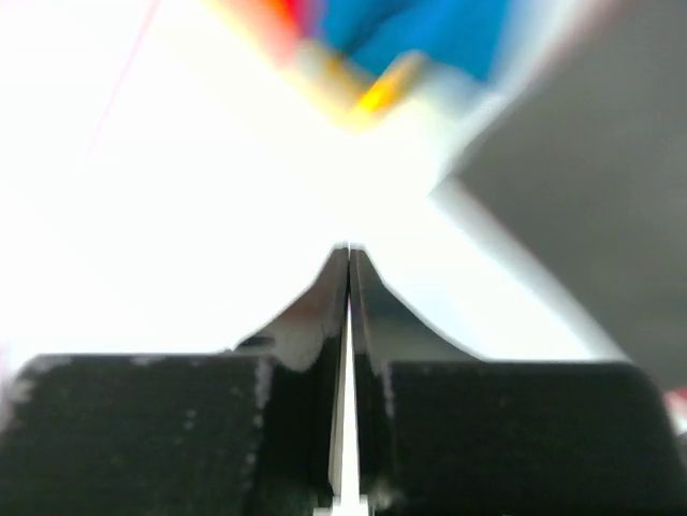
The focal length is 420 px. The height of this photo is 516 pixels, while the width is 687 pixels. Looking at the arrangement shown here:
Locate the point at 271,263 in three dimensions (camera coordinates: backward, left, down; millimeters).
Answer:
(-460, 85, 4)

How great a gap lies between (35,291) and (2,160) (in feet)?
0.82

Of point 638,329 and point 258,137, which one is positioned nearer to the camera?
point 638,329

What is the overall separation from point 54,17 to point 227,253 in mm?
327

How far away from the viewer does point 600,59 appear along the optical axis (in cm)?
29.0

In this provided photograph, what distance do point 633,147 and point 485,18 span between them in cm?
14.3

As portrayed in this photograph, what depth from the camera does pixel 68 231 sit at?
25.83 inches

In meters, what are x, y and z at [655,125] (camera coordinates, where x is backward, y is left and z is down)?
(-0.274, -0.202, -0.089)

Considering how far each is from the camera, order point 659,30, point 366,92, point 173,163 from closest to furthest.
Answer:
point 659,30
point 366,92
point 173,163

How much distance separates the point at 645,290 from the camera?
0.28 metres

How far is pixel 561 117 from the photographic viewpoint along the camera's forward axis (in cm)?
30.3

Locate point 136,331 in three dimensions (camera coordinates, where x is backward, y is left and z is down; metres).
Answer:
(-0.582, 0.295, 0.099)

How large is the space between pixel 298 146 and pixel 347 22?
0.13m

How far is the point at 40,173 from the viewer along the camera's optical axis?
0.60 m

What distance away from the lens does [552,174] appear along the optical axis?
0.31 meters

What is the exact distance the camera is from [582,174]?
29.6 cm

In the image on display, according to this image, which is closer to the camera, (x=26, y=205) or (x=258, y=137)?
(x=258, y=137)

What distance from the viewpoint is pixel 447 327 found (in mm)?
371

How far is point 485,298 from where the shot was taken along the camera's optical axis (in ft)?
1.16

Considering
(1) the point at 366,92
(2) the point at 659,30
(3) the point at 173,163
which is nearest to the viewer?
(2) the point at 659,30

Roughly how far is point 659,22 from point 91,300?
28.69 inches

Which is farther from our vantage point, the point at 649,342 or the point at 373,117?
the point at 373,117

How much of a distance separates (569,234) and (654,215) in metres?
0.05
